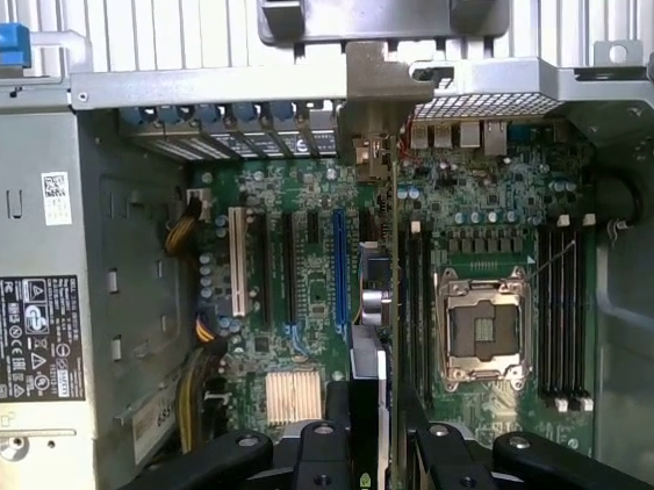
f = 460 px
[request] Quick one: depth of the motherboard seen at x=315, y=285, in millimetres? Leave out the unit.
[reply] 371
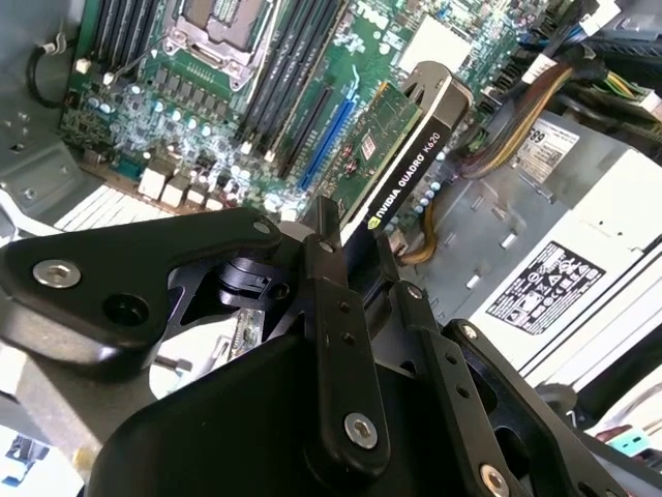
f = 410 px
[request] Quick one: depth of the spot at pixel x=352, y=410, in millimetres? Leave out the unit.
[reply] 66
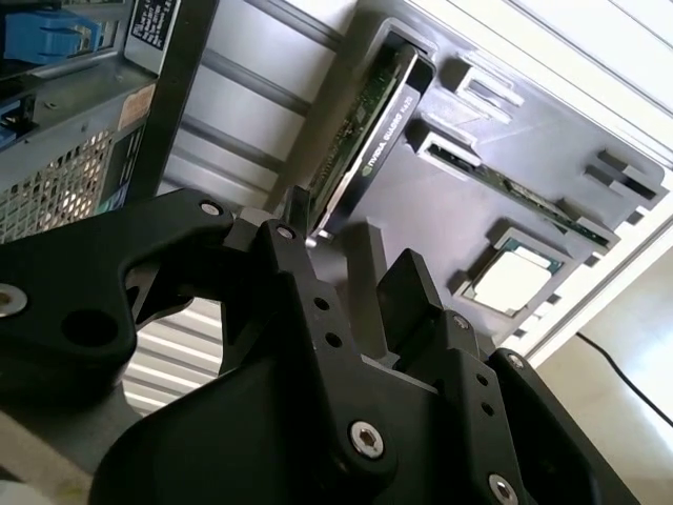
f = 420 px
[request] Quick one: depth of the gpu seen at x=362, y=127, in millimetres? Leave out the unit.
[reply] 170
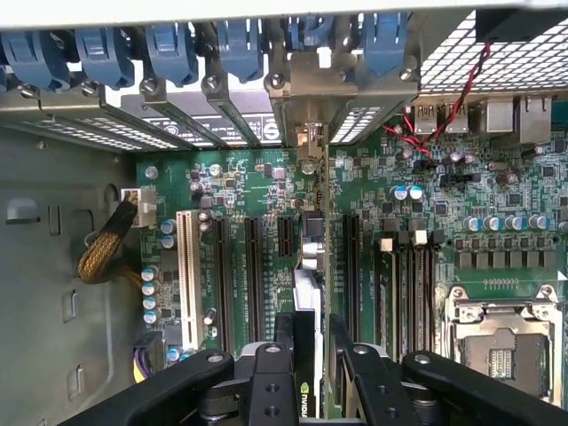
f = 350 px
[request] Quick one: depth of the gpu seen at x=306, y=293, in millimetres? Leave out the unit.
[reply] 152
